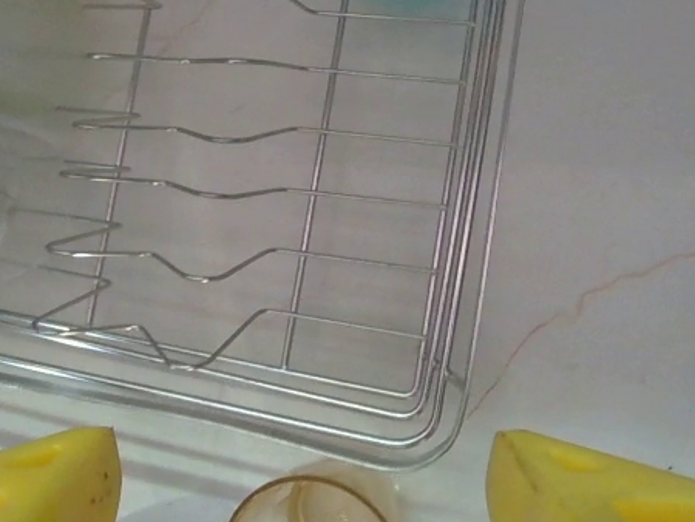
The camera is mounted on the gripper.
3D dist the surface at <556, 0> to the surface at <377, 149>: 0.114m
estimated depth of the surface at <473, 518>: 0.297m
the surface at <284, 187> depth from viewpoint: 0.322m
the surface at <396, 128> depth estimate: 0.315m
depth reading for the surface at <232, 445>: 0.319m
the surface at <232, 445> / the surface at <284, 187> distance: 0.139m
